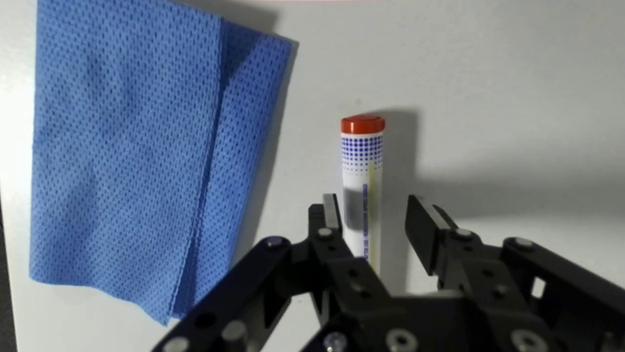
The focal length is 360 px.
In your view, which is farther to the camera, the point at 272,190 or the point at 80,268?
the point at 80,268

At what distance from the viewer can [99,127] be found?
20.2cm

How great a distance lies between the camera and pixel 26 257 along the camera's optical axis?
25.4cm

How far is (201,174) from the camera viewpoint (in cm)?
20.0

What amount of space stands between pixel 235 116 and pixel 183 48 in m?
0.040

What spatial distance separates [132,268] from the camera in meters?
0.232

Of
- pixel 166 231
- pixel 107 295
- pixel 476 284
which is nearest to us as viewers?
pixel 476 284

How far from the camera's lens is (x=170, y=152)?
0.658 ft

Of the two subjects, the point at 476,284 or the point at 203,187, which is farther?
the point at 203,187

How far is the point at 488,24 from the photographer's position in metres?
0.162

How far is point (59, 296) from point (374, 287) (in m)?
0.267

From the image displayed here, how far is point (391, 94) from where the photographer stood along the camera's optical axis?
6.97 inches

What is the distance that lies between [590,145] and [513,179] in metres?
0.036

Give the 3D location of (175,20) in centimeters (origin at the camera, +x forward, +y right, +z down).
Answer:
(16.8, -6.5, -7.4)

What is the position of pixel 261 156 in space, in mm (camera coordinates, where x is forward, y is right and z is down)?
(198, -29, -12)

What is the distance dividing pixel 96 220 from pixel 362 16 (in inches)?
7.79

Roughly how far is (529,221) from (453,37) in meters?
0.100

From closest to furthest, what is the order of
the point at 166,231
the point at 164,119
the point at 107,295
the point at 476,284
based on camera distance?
the point at 476,284
the point at 164,119
the point at 166,231
the point at 107,295

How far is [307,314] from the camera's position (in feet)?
0.735

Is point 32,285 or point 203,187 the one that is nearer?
point 203,187

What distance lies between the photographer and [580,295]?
97 mm

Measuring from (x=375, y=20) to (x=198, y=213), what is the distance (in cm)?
14.2

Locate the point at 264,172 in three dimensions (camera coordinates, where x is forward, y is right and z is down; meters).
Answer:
(0.201, -0.028, -0.003)
